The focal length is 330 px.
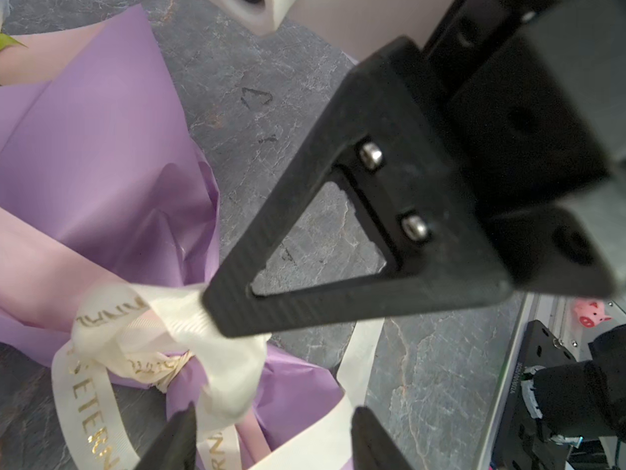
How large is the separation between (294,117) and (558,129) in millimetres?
390

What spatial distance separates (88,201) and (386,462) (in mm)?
183

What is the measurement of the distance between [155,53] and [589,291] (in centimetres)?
23.1

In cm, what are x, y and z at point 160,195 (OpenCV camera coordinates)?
(-10.2, -2.4, 21.3)

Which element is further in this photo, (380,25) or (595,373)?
(595,373)

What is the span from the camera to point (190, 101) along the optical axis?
358 millimetres

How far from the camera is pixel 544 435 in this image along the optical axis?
37.0 cm

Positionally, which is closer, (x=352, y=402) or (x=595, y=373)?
(x=352, y=402)

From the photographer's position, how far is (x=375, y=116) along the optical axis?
0.289ft

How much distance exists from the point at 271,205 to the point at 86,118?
15.0 centimetres

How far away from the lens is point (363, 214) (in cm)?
11.5

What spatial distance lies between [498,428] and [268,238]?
1.225ft

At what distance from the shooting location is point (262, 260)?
0.10 m

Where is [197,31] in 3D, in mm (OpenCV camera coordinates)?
(-151, -245, 419)

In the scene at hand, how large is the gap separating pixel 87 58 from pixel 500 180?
20.8 centimetres

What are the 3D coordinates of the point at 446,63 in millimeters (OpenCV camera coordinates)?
(32, -40, 89)

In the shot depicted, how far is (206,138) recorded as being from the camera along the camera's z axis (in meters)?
0.34

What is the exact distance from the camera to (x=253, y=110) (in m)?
0.40

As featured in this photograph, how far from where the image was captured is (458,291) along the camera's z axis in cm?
8.9

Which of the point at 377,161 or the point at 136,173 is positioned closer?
the point at 377,161

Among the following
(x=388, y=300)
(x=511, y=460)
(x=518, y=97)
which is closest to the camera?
(x=518, y=97)

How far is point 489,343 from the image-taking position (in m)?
0.41

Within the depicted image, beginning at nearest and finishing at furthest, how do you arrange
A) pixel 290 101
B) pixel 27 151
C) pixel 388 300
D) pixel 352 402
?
pixel 388 300
pixel 27 151
pixel 352 402
pixel 290 101
